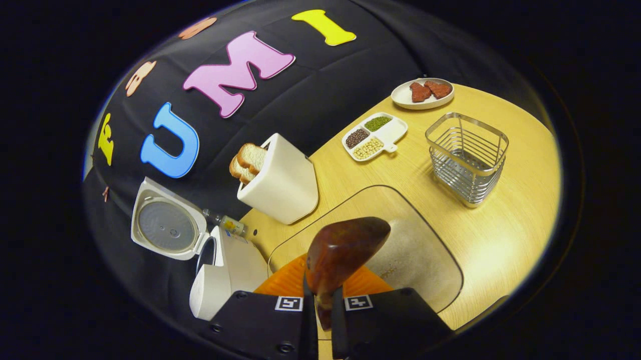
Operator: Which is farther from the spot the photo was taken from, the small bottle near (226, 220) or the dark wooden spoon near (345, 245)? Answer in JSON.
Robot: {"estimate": "small bottle"}
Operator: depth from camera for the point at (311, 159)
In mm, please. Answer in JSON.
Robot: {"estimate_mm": 531}
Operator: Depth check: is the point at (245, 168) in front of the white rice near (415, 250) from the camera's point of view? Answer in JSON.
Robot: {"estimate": false}
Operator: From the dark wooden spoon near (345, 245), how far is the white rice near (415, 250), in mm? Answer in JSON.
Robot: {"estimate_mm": 184}
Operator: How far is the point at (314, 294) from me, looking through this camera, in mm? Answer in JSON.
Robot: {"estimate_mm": 76}
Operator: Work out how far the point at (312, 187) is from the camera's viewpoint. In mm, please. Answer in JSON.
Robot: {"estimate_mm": 360}
